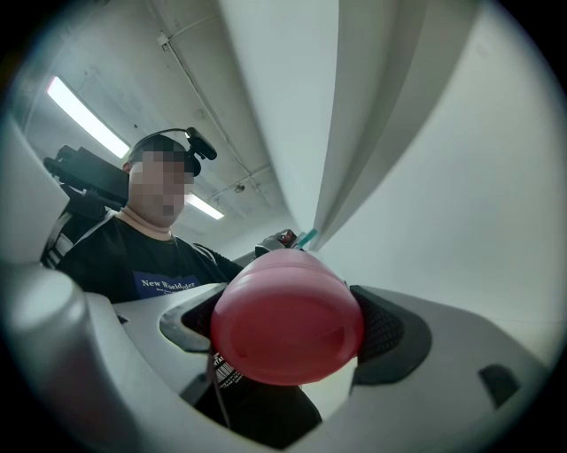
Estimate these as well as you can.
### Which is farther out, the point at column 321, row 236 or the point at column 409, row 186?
The point at column 321, row 236.

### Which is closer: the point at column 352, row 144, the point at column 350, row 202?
The point at column 352, row 144.

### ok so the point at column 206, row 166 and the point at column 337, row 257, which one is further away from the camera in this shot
The point at column 206, row 166.

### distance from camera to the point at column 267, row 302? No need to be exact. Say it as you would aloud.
Seven centimetres.

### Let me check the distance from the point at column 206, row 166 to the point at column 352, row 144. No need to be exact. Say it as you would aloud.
Two hundred forty-five centimetres.

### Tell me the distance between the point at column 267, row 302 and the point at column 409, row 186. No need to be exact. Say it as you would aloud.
Forty-eight centimetres.

